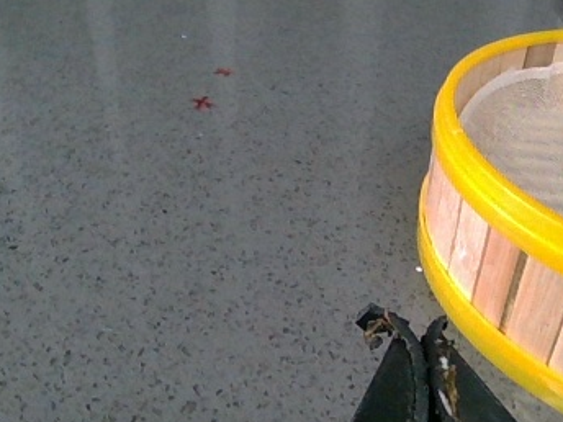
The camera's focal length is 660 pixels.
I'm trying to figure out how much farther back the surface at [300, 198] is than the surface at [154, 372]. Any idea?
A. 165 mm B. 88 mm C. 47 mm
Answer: B.
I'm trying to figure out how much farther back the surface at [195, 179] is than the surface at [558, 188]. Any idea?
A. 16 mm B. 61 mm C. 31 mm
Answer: B.
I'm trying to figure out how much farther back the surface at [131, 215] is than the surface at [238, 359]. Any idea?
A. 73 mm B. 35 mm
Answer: A.
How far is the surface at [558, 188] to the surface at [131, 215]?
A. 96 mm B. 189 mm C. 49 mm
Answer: B.
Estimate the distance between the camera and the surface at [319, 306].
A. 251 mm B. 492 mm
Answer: A.
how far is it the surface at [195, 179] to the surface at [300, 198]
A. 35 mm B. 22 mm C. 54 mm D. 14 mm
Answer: C.
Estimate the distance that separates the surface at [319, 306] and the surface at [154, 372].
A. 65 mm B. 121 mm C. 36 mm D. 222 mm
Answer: A.
